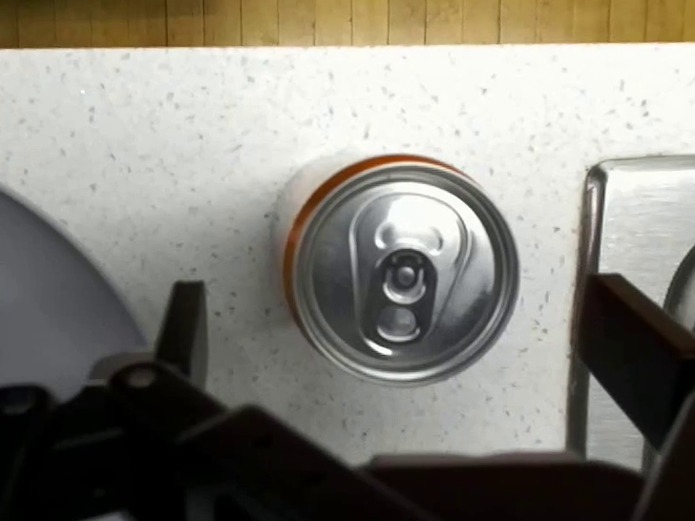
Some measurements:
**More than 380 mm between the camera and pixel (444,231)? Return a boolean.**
False

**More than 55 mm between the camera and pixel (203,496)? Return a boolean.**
True

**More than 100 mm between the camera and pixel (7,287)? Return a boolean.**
True

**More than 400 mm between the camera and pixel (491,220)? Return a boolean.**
False

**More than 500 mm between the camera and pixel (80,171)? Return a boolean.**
False

